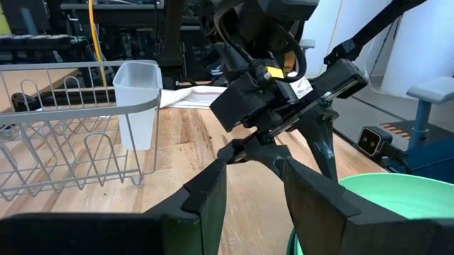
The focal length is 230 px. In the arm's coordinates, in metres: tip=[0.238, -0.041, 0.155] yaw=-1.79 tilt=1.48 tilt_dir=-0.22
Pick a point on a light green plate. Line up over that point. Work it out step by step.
Light green plate: pixel (412, 195)
Where the gripper would land: below the picture
Error right in the picture ≈ 0.208 m
Error up in the picture ≈ 0.121 m
Picture right, in the arm's axes = (cos(yaw), sin(yaw)) = (cos(-1.79), sin(-1.79)) = (-0.217, -0.976)
Picture up, in the arm's axes = (-sin(yaw), cos(yaw)) = (0.976, -0.217)
Move = error right · picture right + error up · picture up = 0.208 · (-0.217, -0.976) + 0.121 · (0.976, -0.217) = (0.073, -0.229) m
Goal = tip + move = (0.238, -0.041) + (0.073, -0.229) = (0.311, -0.270) m
Length of the move = √(0.073² + (-0.229)²) = 0.240 m
Lined up before the move (within 0.02 m)? 0.240 ≥ 0.02, so no
